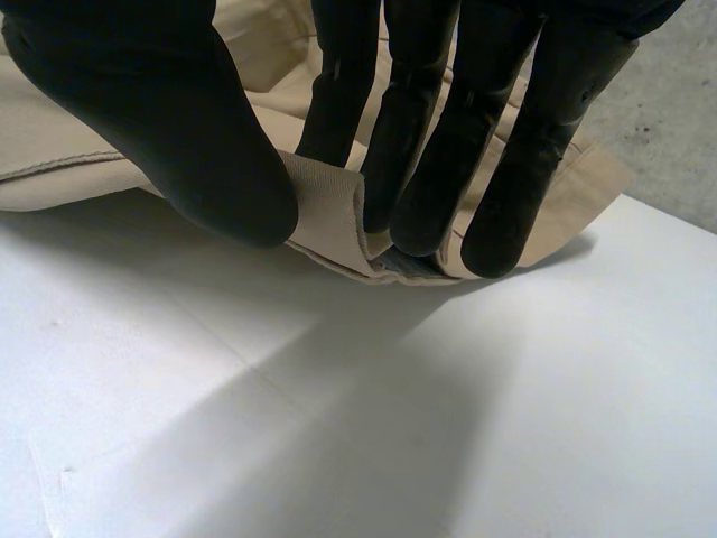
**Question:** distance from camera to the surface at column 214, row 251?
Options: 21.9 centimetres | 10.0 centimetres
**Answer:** 21.9 centimetres

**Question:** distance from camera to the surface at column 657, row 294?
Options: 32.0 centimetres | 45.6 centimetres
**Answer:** 32.0 centimetres

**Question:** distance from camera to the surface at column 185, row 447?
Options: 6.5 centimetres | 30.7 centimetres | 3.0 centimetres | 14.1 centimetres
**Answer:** 14.1 centimetres

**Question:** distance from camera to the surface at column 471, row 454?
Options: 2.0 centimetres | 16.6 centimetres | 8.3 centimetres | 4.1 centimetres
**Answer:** 16.6 centimetres

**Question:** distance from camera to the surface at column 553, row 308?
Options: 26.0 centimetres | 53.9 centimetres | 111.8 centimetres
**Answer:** 26.0 centimetres

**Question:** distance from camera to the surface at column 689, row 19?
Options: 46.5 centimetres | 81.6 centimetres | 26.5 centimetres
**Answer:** 46.5 centimetres

